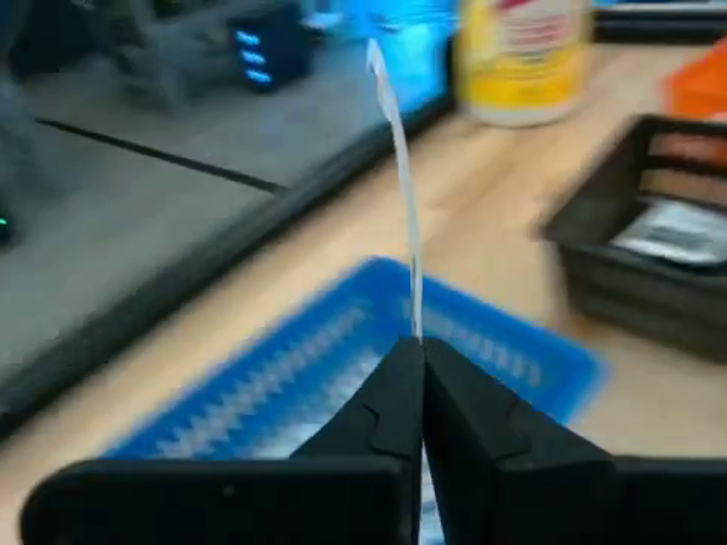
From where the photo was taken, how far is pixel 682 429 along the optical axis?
201 mm

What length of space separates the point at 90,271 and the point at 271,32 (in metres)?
2.21

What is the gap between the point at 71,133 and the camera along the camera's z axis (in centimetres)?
356.1

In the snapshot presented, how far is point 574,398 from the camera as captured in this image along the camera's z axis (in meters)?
0.16

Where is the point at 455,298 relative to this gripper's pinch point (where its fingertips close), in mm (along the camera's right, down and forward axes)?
(24, -9, 89)

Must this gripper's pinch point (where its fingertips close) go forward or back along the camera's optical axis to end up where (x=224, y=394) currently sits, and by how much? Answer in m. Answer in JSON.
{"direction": "forward", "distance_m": 0.080}

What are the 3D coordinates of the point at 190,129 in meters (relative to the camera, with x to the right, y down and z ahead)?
(-1.136, -0.939, 3.249)

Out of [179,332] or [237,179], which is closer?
[179,332]

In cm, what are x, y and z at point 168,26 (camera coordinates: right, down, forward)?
(-128.4, -162.7, 326.7)

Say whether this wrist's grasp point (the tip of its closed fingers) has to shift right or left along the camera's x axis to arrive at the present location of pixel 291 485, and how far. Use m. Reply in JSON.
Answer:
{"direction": "left", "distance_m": 0.018}

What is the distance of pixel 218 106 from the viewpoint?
138.71 inches

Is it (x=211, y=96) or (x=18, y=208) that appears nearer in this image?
(x=18, y=208)

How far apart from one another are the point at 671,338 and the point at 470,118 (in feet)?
1.06

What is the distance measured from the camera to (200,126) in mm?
3243

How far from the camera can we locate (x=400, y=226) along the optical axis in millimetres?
359

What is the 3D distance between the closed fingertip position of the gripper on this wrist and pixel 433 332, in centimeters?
10.5

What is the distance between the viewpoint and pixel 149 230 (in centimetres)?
228.6

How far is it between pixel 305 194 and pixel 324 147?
235.1cm

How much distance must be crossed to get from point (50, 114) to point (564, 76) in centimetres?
454.9

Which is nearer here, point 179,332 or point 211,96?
point 179,332

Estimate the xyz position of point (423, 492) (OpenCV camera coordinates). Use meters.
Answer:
(0.024, 0.087, 0.192)

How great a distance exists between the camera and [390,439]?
6.2 cm

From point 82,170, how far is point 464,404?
136.62 inches

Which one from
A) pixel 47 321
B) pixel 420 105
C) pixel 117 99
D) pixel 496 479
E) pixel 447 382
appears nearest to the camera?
pixel 496 479

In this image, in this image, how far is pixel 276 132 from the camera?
2954 millimetres

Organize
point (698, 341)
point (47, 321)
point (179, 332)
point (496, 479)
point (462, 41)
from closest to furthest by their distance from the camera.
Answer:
1. point (496, 479)
2. point (698, 341)
3. point (179, 332)
4. point (462, 41)
5. point (47, 321)

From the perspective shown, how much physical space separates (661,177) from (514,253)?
4.30 inches
